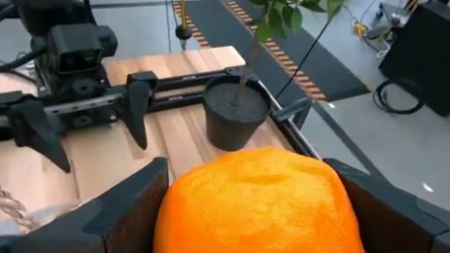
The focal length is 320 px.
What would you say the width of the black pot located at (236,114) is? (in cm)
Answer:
11.2 cm
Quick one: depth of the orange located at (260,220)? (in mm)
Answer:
73 mm
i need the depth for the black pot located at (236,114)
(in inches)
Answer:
20.7 in
